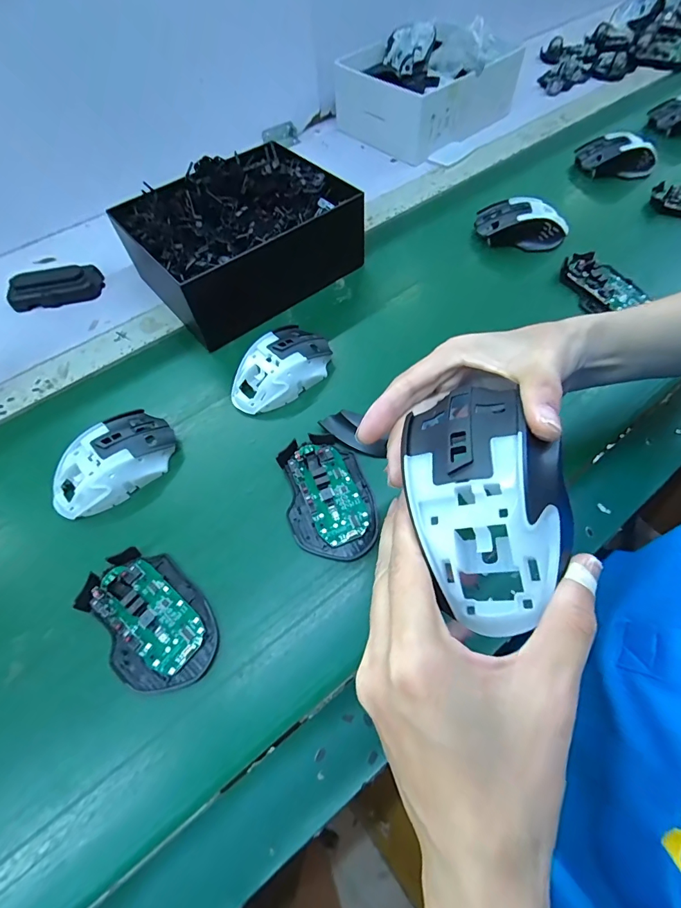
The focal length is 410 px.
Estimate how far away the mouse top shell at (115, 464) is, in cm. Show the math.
Opposite edges: (53, 506), (169, 425)
Physical size ~ 12.9 cm
Size in pixels = sqrt((169 - 53)**2 + (506 - 425)**2) = 141 px
Distance = focal length * physical size / size in pixels = 410 * 12.9 / 141 = 37.5 cm
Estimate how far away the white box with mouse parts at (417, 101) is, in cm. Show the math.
Opposite edges: (355, 138), (523, 47)
Physical size ~ 31.7 cm
Size in pixels = sqrt((523 - 355)**2 + (138 - 47)**2) = 191 px
Distance = focal length * physical size / size in pixels = 410 * 31.7 / 191 = 68.0 cm
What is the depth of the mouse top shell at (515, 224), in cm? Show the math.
Opposite edges: (473, 225), (568, 225)
Physical size ~ 12.0 cm
Size in pixels = 568 - 473 = 95 px
Distance = focal length * physical size / size in pixels = 410 * 12.0 / 95 = 51.8 cm
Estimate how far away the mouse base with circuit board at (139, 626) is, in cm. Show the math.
Opposite edges: (110, 557), (190, 684)
Physical size ~ 11.4 cm
Size in pixels = sqrt((190 - 110)**2 + (684 - 557)**2) = 150 px
Distance = focal length * physical size / size in pixels = 410 * 11.4 / 150 = 31.2 cm
